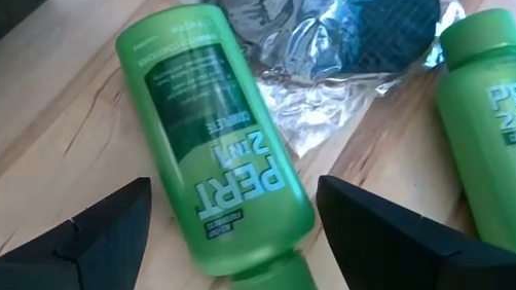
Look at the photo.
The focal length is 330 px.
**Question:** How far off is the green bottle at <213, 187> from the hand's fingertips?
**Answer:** I'd put it at 0.8 inches.

